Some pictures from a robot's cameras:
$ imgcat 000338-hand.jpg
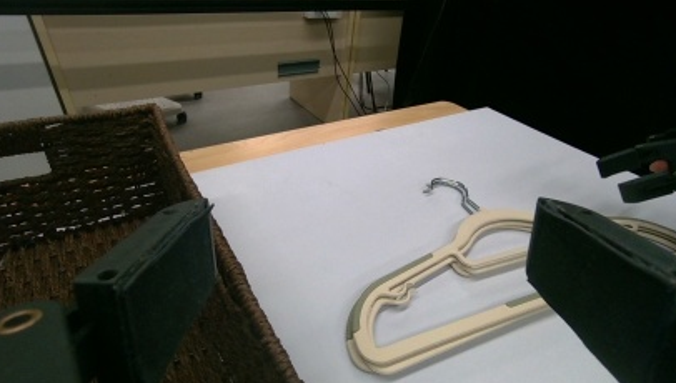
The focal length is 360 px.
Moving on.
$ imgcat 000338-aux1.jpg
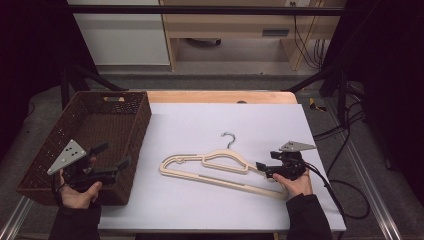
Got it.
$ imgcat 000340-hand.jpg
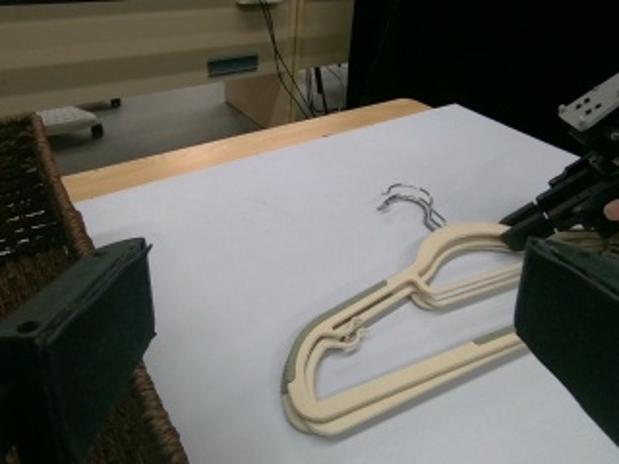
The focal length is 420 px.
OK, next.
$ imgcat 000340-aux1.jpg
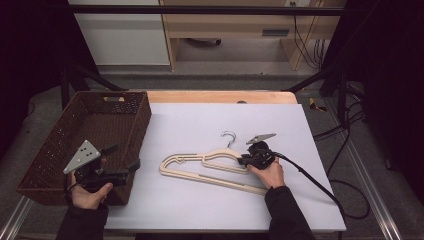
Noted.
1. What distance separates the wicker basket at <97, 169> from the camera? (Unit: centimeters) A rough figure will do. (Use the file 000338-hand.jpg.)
33 cm.
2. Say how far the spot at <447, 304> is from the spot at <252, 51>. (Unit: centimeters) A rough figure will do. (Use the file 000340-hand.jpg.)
146 cm.
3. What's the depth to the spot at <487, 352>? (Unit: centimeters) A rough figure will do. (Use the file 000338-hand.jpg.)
29 cm.
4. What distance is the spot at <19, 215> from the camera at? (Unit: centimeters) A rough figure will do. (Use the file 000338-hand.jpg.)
31 cm.
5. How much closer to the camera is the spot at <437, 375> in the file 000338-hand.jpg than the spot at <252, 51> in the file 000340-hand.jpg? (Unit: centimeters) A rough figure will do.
130 cm.
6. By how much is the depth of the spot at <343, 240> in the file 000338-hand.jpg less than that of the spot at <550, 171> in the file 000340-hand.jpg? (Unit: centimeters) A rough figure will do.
18 cm.
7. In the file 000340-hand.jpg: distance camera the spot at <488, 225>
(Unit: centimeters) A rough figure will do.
41 cm.
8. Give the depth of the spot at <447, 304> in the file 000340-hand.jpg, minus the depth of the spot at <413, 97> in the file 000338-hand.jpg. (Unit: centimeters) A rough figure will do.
-125 cm.
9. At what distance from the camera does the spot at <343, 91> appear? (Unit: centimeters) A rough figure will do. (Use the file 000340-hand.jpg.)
223 cm.
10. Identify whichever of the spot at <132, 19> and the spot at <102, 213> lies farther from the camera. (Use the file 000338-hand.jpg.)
The spot at <132, 19>.
